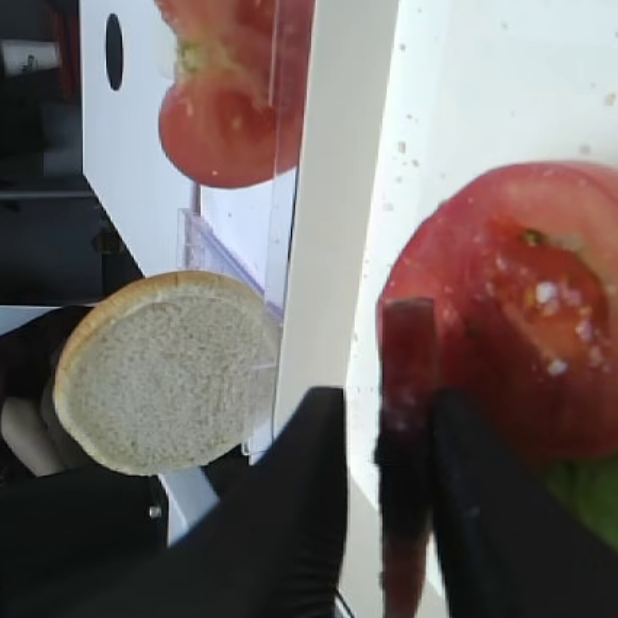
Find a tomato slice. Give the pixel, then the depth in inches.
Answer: (607, 306), 4.8 in
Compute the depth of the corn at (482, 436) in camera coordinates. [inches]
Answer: not visible
